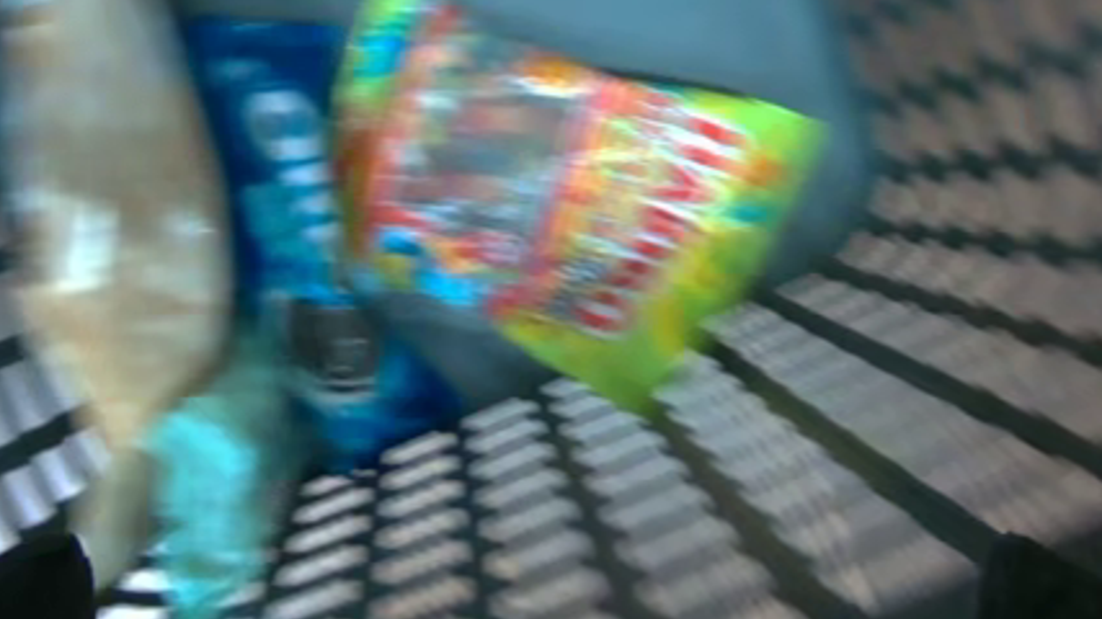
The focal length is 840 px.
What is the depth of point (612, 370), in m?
0.338
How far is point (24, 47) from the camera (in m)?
0.245
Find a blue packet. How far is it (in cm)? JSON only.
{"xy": [372, 398], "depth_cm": 33.9}
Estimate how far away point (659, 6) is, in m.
0.363
